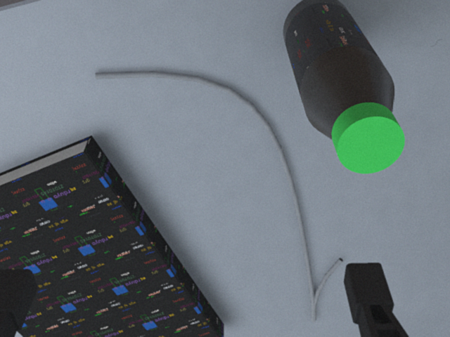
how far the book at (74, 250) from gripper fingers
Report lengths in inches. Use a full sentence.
The book at (74, 250) sits 12.1 in from the gripper's fingertips.

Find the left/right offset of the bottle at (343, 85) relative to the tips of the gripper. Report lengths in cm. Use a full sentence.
The left-right offset of the bottle at (343, 85) with respect to the end effector is 6.4 cm right.

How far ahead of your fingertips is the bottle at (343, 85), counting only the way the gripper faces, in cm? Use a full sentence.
The gripper's remaining advance to be level with the bottle at (343, 85) is 12.0 cm.

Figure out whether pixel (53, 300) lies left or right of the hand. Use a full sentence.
Relative to the end effector, pixel (53, 300) falls on the left.

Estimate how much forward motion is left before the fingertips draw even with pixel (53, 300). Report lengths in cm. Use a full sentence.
Along the gripper's pointing direction, pixel (53, 300) lies ahead of the fingertips by 20.8 cm.

